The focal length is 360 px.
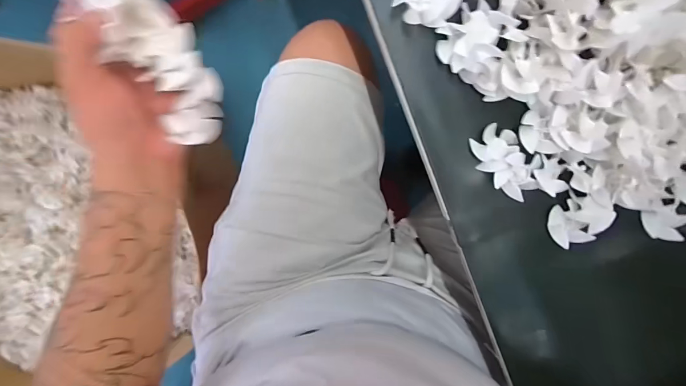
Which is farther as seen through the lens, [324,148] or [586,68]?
[324,148]

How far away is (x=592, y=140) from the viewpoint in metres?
0.275

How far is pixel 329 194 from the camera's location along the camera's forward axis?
428mm

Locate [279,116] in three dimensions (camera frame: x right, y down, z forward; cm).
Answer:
(-7.6, -9.3, 43.7)

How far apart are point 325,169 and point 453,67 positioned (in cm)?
19.1

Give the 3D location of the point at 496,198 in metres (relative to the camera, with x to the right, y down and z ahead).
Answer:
(0.140, 0.005, 0.320)

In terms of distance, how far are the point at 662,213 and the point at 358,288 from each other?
0.977 ft

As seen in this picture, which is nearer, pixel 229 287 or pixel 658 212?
pixel 658 212

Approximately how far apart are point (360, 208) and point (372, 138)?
0.310 feet

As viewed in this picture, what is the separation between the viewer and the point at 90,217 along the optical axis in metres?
0.294

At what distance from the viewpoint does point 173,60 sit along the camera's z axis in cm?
27.2

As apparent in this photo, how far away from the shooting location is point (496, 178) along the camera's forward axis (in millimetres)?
308

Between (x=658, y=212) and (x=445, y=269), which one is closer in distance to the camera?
(x=658, y=212)

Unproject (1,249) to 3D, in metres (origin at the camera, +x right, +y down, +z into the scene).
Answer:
(-0.747, 0.123, 0.832)

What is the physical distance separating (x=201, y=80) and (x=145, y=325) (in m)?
0.222

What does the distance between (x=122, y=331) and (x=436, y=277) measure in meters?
0.345

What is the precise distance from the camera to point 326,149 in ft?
1.387

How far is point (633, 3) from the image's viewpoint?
0.783ft

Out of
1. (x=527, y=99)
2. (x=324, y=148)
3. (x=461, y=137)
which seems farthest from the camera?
(x=324, y=148)

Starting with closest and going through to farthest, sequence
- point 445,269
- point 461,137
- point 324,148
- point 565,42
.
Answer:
point 565,42 → point 461,137 → point 324,148 → point 445,269

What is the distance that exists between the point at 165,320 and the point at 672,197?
0.476m

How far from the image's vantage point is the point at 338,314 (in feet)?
1.238

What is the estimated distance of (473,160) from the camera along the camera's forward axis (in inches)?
12.51
